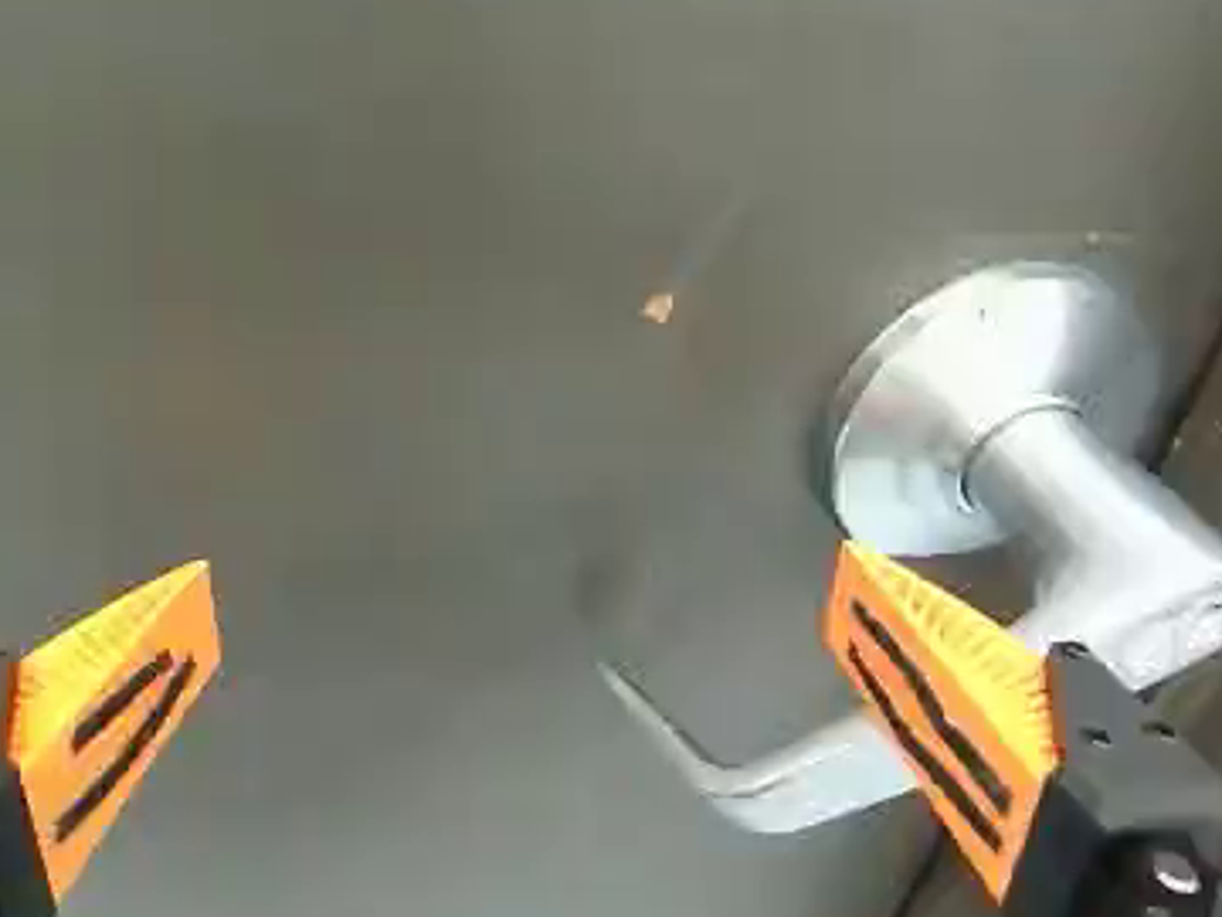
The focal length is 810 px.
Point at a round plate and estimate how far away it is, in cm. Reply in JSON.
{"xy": [1013, 337], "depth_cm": 19.6}
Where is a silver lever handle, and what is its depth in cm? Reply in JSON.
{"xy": [982, 416], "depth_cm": 19.8}
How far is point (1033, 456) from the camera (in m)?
0.187
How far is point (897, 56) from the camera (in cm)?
17.0
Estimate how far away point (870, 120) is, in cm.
17.6
